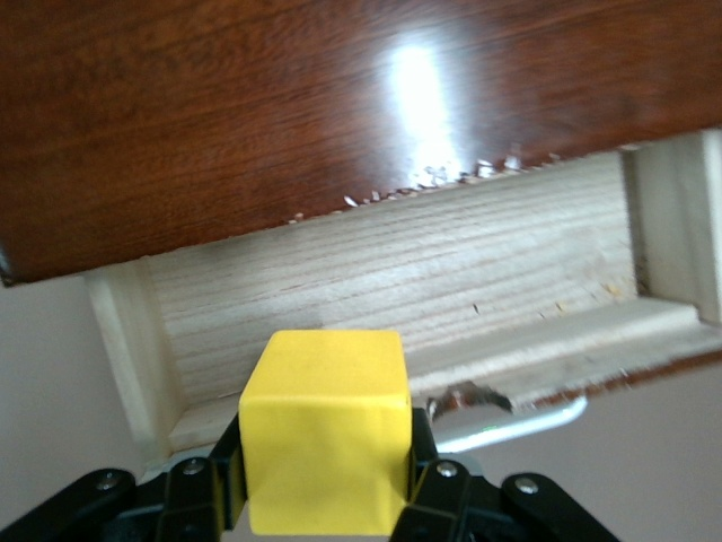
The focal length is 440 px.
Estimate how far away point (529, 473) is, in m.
0.111
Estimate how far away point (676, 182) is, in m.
0.250
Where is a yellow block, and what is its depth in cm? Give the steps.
Position in the image: (324, 407)
Opposite edges: (240, 432), (410, 432)
Apparent span = 410 − 240 = 170 px
Physical span ≈ 4.7 cm
Distance from the camera = focal length × physical span / apparent span = 440 × 4.7 / 170 = 12.2 cm
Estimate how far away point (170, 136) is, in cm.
16.4
